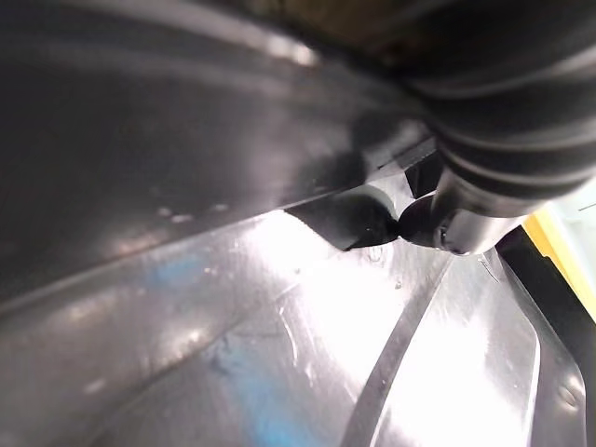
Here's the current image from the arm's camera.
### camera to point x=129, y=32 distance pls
0.04 m

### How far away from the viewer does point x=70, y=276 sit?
0.09 m

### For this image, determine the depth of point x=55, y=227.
0.08 m

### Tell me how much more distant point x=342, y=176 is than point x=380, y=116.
0.03 m

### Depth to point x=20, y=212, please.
0.07 m

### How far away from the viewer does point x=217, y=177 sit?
0.09 m

